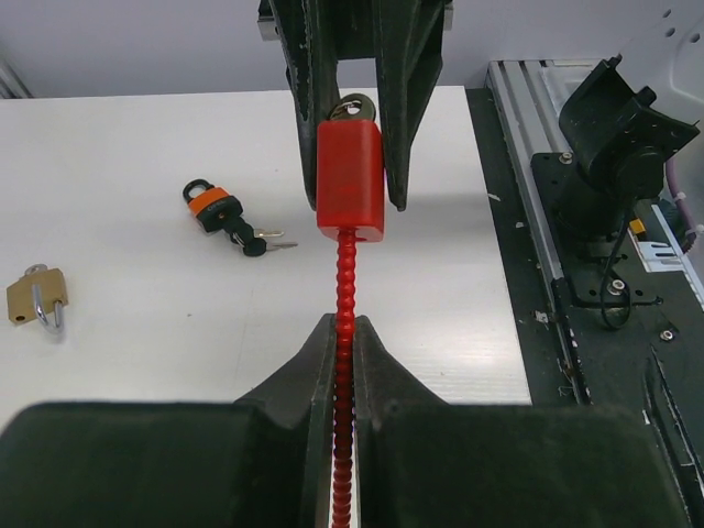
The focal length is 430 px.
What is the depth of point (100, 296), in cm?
41.2
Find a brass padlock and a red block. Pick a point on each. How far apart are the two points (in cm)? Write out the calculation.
Brass padlock: pixel (37, 296), depth ≈ 36.6 cm
Red block: pixel (350, 158), depth ≈ 11.9 cm
Gap across the image ≈ 27.8 cm
Depth gap = 36.6 − 11.9 = 24.7 cm
Total distance = √(gap across the image² + depth gap²) = √(27.8² + 24.7²) = 37.2 cm
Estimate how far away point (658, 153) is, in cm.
30.9
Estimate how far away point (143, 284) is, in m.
0.42
